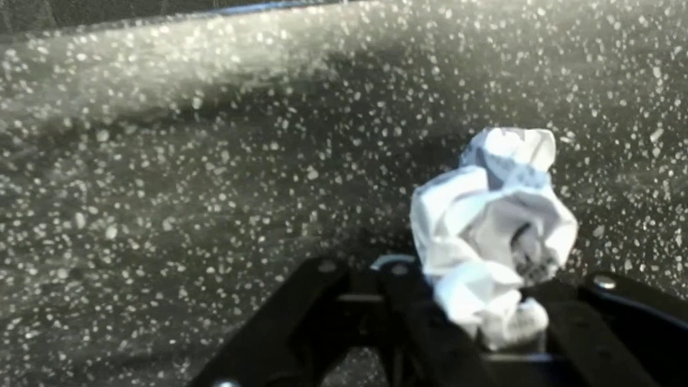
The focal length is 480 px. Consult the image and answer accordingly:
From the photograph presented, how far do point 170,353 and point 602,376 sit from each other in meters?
0.15

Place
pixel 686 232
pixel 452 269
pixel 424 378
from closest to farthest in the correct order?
pixel 424 378 → pixel 452 269 → pixel 686 232

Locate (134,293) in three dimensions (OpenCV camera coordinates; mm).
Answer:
(-72, 34, 170)

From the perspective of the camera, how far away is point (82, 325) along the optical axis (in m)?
0.17

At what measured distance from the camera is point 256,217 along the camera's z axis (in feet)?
0.54

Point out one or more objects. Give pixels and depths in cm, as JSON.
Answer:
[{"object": "crumpled paper", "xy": [492, 226], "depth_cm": 11.4}, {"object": "counter", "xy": [181, 187], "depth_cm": 16.1}]

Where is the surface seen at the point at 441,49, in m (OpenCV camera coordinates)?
(0.032, -0.047, 0.153)

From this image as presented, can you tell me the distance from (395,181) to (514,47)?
5.9 cm

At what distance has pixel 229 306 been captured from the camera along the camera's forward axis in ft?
0.57

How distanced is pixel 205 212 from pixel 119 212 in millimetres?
28

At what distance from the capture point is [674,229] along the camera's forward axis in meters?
0.17

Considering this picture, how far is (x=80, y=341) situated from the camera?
0.570 feet

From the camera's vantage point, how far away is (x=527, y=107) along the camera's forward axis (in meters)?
0.16

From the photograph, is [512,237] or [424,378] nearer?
[424,378]

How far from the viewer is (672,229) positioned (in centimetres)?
17.5

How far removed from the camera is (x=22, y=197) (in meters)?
0.16

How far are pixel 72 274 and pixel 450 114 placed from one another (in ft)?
0.45
